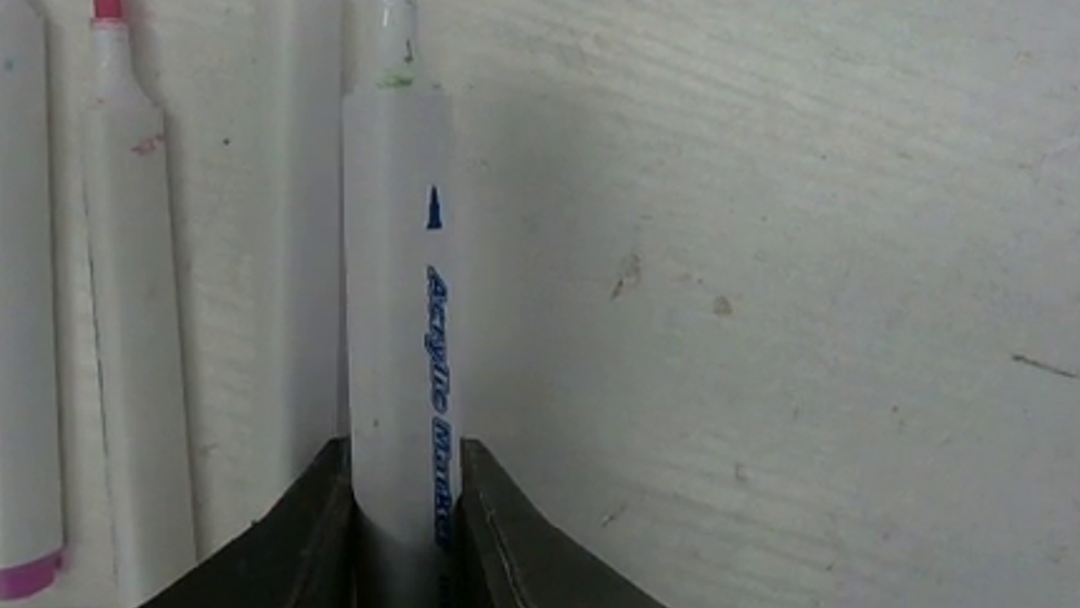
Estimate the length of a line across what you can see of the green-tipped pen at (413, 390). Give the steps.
Physical size: about 1.2 cm
Edge pixels: (349, 392), (449, 389)
Size in pixels = sqrt((449 - 349)^2 + (392 - 389)^2) = 100 px
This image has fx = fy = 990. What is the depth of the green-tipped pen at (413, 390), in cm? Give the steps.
Depth = focal length * physical size / size in pixels = 990 * 1.2 / 100 = 11.9 cm
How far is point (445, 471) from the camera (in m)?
0.119
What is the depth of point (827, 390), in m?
0.150
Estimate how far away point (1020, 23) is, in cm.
13.9
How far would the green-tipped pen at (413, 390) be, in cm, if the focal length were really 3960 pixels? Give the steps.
Depth = focal length * physical size / size in pixels = 3960 * 1.2 / 100 = 47.5 cm
